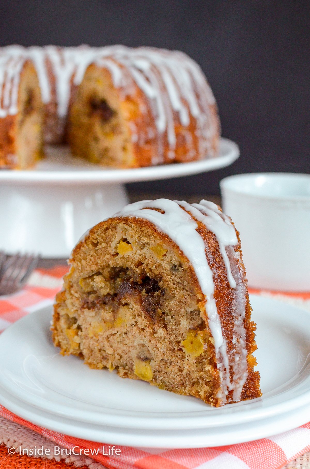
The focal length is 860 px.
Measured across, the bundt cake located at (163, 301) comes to 10 centimetres.
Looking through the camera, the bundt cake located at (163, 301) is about 36 centimetres away.
